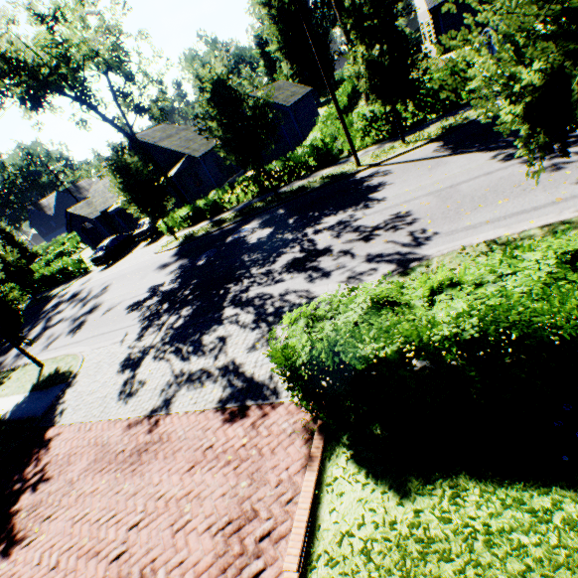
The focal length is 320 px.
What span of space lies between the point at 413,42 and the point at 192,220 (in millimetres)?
53011

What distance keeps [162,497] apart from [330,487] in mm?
3036

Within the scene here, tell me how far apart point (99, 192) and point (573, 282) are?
44.9 meters

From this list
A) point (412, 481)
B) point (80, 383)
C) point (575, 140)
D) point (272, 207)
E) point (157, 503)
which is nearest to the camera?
point (412, 481)

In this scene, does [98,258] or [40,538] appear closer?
[40,538]

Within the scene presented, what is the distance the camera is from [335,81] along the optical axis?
53.3 meters

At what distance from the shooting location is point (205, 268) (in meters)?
14.6

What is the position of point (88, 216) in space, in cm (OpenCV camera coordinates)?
(-2248, -811, 3641)

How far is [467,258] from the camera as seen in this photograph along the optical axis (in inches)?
257

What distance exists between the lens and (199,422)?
6722 mm

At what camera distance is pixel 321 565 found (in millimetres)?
3601

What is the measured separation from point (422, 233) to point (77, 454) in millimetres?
10162

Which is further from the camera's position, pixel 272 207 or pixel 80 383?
pixel 272 207

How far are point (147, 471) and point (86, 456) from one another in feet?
7.91

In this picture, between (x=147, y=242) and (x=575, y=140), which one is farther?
(x=147, y=242)

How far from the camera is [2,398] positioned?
13.3 m

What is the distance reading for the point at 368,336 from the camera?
412 centimetres

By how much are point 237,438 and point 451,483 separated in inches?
142

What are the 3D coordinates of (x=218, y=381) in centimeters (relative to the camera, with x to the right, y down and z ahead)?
(-163, 216, 746)

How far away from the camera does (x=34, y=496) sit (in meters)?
7.09

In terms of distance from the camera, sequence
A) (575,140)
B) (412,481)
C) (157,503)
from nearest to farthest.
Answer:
(412,481)
(157,503)
(575,140)

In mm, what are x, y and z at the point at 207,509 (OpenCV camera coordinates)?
(-1234, 3336, 4840)

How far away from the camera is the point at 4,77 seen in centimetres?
1588
